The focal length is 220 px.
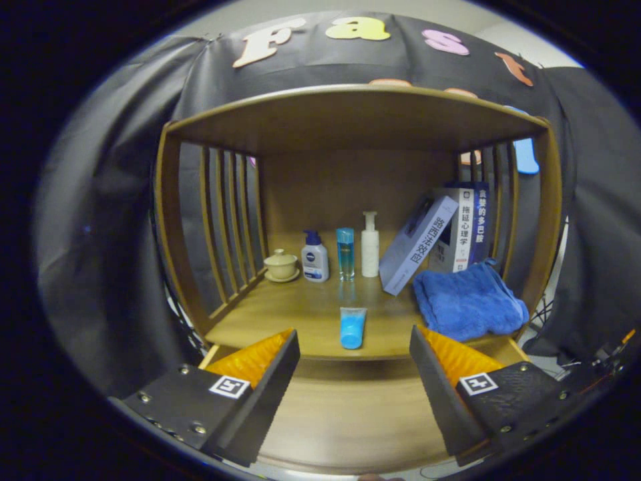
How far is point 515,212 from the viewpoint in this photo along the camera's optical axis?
0.862ft

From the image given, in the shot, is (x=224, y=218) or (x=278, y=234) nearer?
(x=224, y=218)

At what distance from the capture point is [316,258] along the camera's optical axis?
1.672ft

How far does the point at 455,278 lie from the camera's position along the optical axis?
0.34 m

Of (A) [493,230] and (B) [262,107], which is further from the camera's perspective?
(A) [493,230]

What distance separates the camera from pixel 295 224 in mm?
592

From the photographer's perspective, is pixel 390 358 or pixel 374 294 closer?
pixel 390 358

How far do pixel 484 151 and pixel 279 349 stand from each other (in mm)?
539

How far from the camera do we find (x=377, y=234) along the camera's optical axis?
517 millimetres

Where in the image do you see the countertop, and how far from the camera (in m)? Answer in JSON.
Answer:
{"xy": [298, 314], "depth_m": 0.388}

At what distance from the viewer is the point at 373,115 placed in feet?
0.88

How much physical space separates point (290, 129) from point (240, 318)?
1.311 feet

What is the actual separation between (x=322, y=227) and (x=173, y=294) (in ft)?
1.90

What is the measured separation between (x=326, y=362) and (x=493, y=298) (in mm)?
354

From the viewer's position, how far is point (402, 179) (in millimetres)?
524

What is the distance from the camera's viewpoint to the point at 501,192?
0.991ft

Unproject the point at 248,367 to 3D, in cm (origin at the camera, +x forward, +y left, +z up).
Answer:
(9.2, 4.1, -7.4)

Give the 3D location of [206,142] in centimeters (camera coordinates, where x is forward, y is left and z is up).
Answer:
(31.6, 21.3, 20.0)
